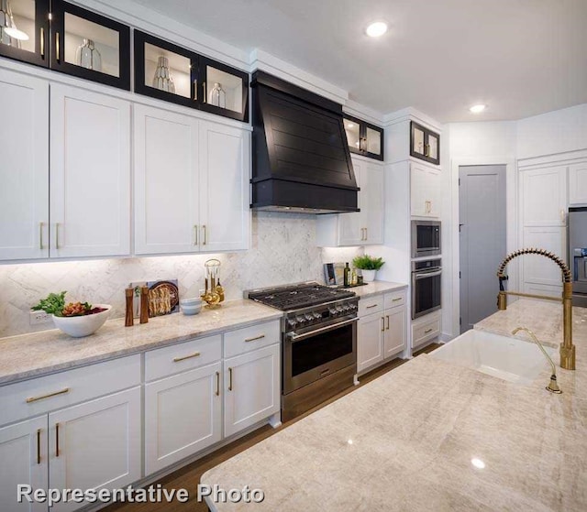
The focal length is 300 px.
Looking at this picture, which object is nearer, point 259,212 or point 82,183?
point 82,183

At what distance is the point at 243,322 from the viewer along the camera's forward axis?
6.98ft

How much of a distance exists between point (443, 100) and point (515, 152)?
148 centimetres

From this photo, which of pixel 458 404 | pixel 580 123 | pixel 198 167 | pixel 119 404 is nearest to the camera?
pixel 458 404

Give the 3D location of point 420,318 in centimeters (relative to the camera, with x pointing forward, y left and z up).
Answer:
(389, -164, -80)

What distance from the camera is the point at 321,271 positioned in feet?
11.6

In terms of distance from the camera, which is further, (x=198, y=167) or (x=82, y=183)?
(x=198, y=167)

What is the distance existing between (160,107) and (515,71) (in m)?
3.18

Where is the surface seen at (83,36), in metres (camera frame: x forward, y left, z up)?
(1.81, 1.26, 1.32)

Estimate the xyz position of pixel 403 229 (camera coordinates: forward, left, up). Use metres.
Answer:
(3.72, -1.35, 0.33)

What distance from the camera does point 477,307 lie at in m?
4.22

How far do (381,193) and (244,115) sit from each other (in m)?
2.06

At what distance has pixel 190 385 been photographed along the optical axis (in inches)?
75.4

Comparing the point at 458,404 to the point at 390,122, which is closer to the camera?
the point at 458,404

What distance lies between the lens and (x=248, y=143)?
8.35 feet

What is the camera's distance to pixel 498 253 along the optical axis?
4125 mm

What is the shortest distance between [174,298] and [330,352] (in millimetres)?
1437

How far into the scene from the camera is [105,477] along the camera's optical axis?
1.62 meters

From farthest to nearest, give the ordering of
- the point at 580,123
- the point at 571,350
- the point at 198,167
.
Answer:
1. the point at 580,123
2. the point at 198,167
3. the point at 571,350

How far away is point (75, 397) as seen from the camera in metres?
1.52

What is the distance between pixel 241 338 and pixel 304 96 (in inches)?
86.1

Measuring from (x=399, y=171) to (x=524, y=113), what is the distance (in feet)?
5.86

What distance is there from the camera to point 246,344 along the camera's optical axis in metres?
2.17
